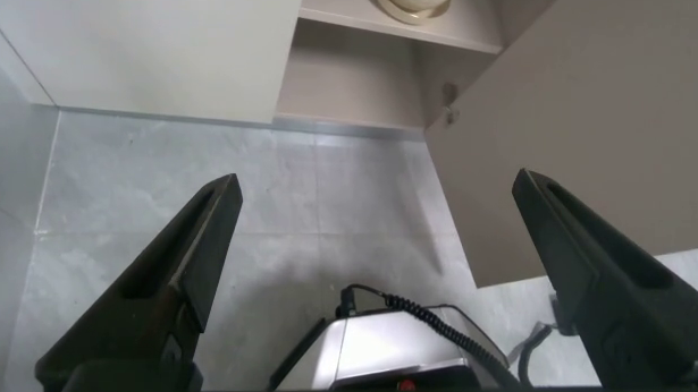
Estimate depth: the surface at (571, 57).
roughly 54.1 centimeters
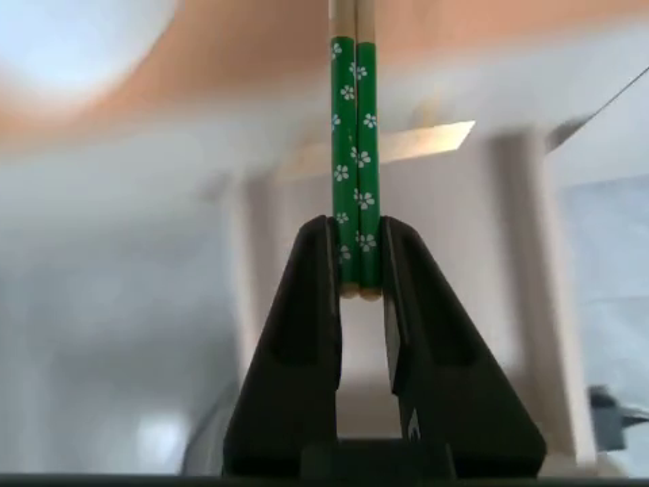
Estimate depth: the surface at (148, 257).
roughly 107.0 centimeters
